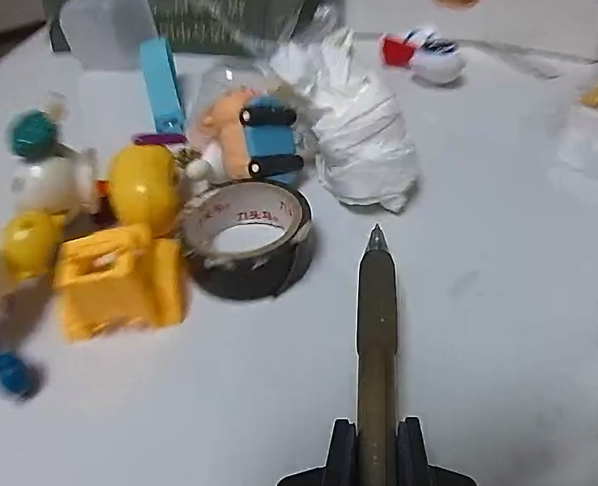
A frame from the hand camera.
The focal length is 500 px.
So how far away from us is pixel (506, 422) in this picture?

13.4 cm

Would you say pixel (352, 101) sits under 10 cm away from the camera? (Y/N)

N

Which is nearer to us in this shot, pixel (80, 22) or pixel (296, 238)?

pixel (296, 238)

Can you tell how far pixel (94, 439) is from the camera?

13.7 cm

